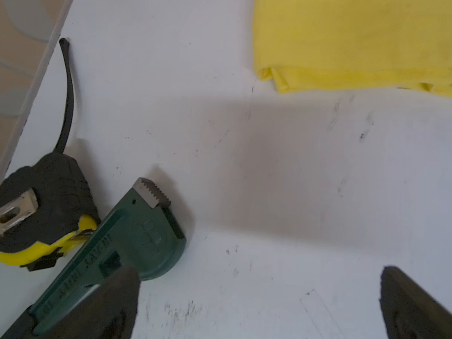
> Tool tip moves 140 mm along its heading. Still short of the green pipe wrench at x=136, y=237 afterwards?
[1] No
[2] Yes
[1] No
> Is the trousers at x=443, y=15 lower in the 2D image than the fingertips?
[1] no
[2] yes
[1] no
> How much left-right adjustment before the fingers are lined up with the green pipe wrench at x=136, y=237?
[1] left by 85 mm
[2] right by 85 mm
[1] left by 85 mm
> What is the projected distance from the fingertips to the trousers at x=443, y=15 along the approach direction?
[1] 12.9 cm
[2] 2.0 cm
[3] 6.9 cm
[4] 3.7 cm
[1] 12.9 cm
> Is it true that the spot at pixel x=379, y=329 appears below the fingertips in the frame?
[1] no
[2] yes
[2] yes
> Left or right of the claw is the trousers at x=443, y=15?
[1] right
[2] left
[1] right
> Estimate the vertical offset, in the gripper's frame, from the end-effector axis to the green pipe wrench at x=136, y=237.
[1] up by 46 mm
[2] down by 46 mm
[2] down by 46 mm
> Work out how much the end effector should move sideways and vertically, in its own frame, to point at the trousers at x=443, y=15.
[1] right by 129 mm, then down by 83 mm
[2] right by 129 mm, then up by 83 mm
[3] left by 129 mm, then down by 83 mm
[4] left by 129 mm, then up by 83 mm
[2] right by 129 mm, then up by 83 mm
